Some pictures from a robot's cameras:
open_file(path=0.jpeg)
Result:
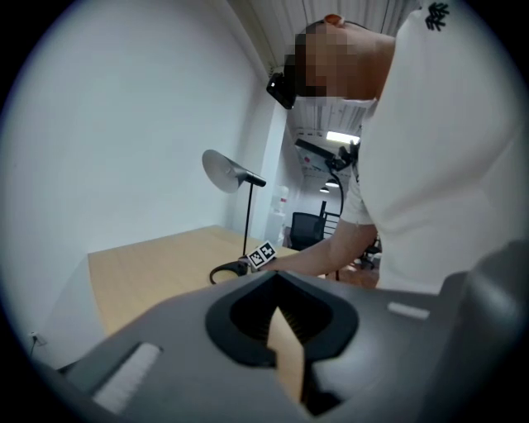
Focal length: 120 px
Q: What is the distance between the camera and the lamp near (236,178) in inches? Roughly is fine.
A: 14 inches
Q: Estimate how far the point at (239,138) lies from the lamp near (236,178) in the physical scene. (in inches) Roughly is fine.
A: 39 inches
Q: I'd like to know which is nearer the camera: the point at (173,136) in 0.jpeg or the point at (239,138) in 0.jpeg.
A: The point at (173,136) in 0.jpeg
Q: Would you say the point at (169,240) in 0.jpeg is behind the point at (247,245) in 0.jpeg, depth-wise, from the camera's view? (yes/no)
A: No
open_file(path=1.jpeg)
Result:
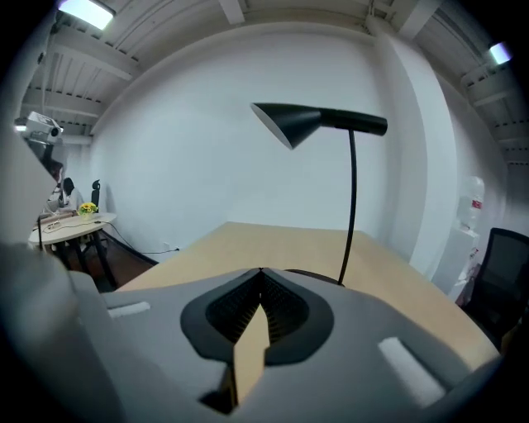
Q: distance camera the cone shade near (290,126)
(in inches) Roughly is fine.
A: 8 inches
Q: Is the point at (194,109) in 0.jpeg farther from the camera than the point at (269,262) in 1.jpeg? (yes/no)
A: Yes
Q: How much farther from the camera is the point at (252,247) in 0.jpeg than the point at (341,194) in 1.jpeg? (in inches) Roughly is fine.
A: 5 inches
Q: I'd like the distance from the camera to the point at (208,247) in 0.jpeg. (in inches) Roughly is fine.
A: 27 inches
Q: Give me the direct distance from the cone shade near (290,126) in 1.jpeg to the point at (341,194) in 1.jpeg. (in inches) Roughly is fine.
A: 26 inches
